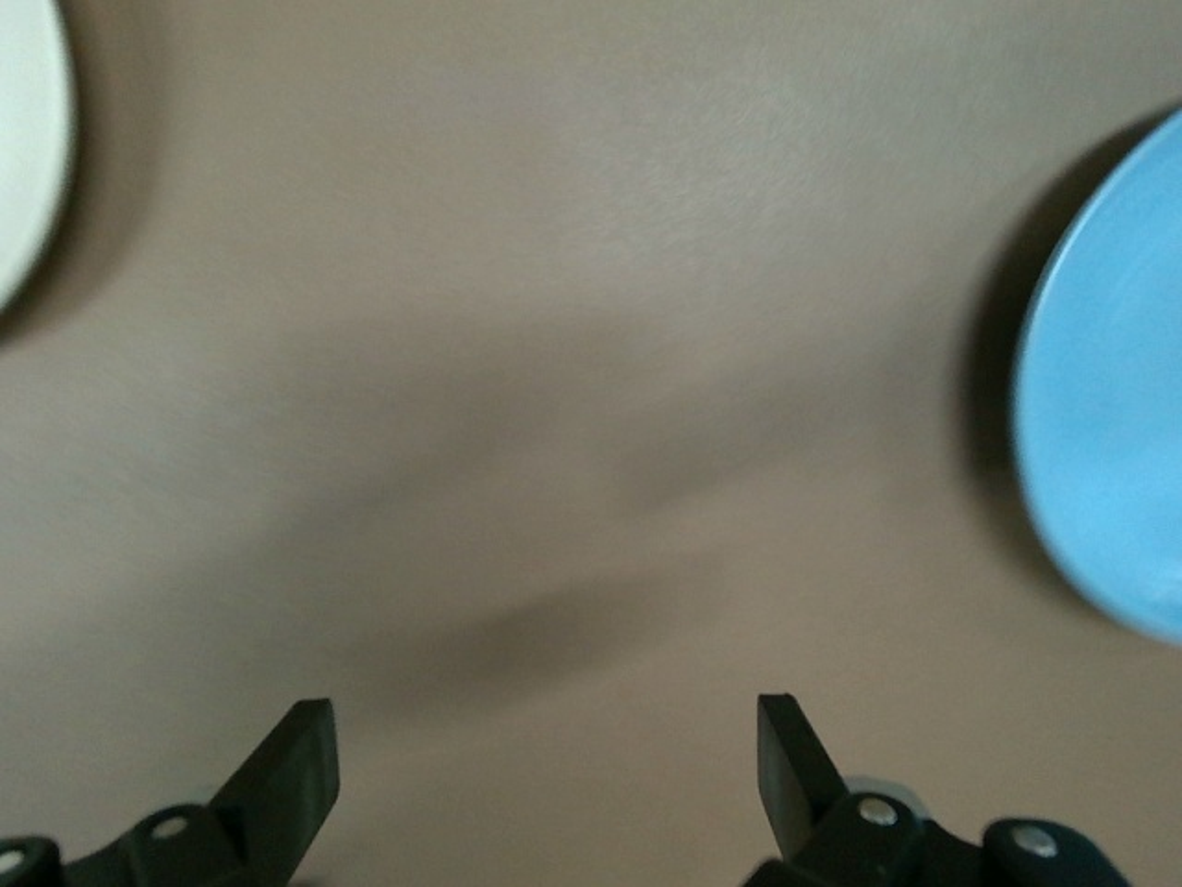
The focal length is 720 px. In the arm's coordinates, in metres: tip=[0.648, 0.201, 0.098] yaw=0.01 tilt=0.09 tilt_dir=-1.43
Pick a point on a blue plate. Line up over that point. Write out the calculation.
Blue plate: at (1097, 383)
Going straight down, the gripper lands at: (559, 552)
Gap right in the picture: about 0.190 m
Gap up in the picture: about 0.061 m
Picture right, in the arm's axes = (cos(yaw), sin(yaw)) = (cos(0.01), sin(0.01)) = (1.000, 0.010)
Picture up, in the arm's axes = (-sin(yaw), cos(yaw)) = (-0.010, 1.000)
Move = gap right * picture right + gap up * picture up = 0.190 * (1.000, 0.010) + 0.061 * (-0.010, 1.000) = (0.189, 0.063) m
Goal = tip + move = (0.648, 0.201) + (0.189, 0.063) = (0.837, 0.264) m
Distance to move = sqrt(0.189^2 + 0.063^2) = 0.199 m
Already lined up (within 0.02 m)? 0.199 >= 0.02, so no
